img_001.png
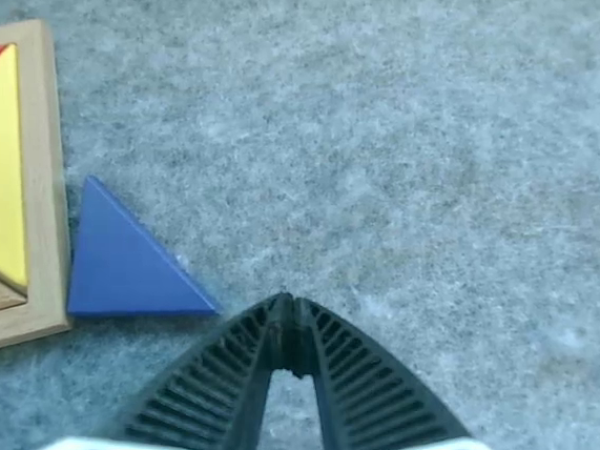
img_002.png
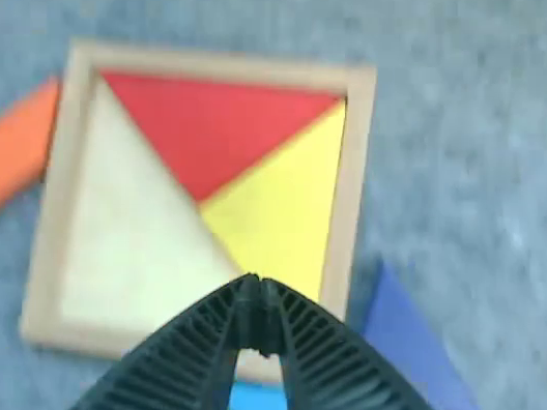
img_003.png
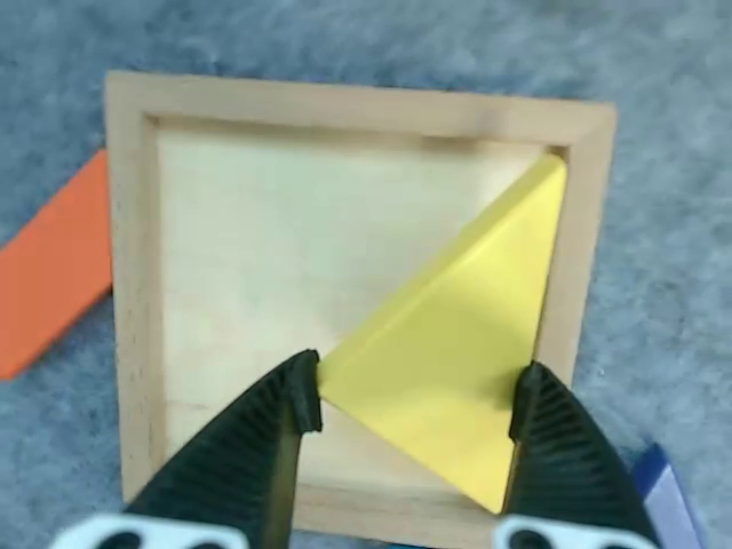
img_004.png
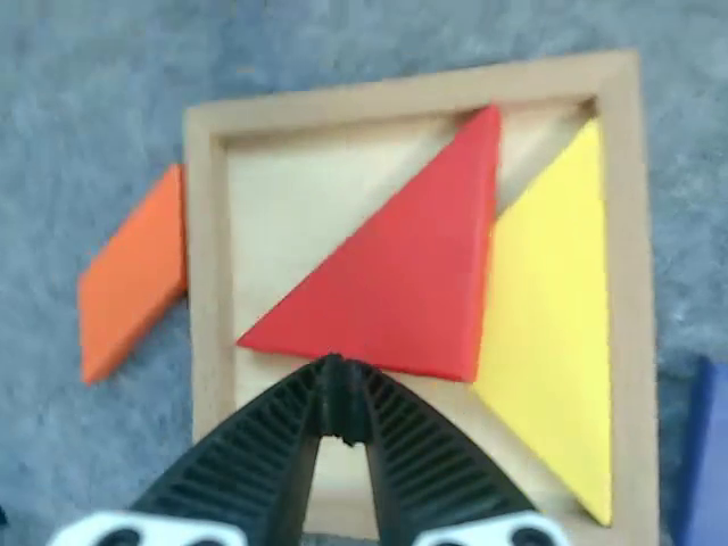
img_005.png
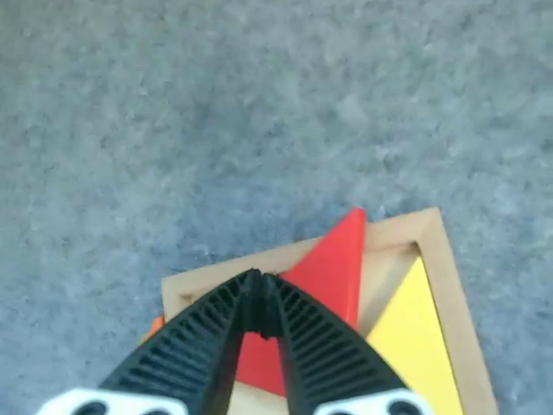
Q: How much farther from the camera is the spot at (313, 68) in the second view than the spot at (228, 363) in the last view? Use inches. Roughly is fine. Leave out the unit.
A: 3
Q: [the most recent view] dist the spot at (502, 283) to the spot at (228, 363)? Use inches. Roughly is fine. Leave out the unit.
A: 4
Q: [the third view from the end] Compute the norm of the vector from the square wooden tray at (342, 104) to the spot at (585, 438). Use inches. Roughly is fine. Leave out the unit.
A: 4
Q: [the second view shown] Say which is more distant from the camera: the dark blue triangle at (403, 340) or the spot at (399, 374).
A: dark blue triangle at (403, 340)
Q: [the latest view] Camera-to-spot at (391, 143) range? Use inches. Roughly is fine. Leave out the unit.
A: 6
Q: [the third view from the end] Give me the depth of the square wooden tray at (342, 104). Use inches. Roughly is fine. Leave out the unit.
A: 5
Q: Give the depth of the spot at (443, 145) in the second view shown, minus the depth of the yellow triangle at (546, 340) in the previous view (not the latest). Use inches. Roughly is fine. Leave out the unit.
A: 2
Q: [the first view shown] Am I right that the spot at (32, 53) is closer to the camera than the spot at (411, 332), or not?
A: nope
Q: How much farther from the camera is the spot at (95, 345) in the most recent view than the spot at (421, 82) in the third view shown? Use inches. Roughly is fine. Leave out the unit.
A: 3
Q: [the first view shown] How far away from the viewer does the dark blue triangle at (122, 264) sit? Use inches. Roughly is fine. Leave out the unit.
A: 6
